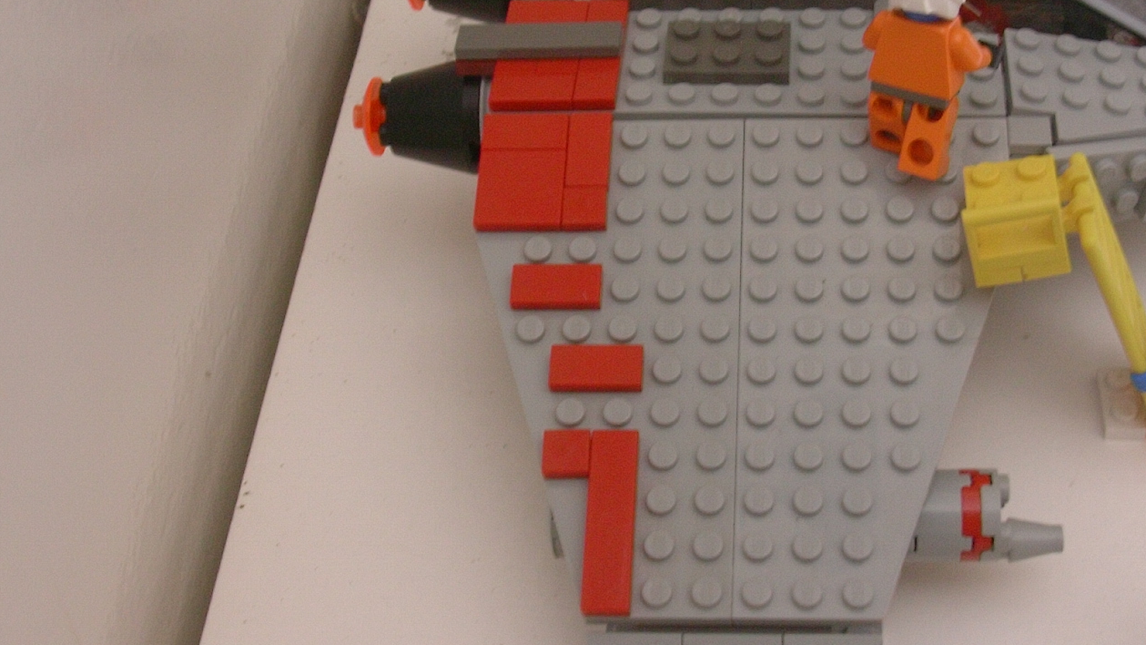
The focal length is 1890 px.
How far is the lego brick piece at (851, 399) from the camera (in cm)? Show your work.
Opposite edges: (860, 120), (848, 621)
True size ≈ 8.6 cm
Size in the image = √((860 - 848)² + (621 - 120)²) = 501 px
Distance from the camera = focal length · true size / size in the image = 1890 · 8.6 / 501 = 32.4 cm
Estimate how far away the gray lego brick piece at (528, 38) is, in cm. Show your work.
Opposite edges: (455, 42), (622, 39)
True size ≈ 3.2 cm
Size in the image = √((622 - 455)² + (42 - 39)²) = 167 px
Distance from the camera = focal length · true size / size in the image = 1890 · 3.2 / 167 = 36.2 cm
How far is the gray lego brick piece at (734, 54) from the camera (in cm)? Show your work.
Opposite edges: (664, 49), (790, 51)
True size ≈ 2.4 cm
Size in the image = √((790 - 664)² + (51 - 49)²) = 126 px
Distance from the camera = focal length · true size / size in the image = 1890 · 2.4 / 126 = 36.0 cm
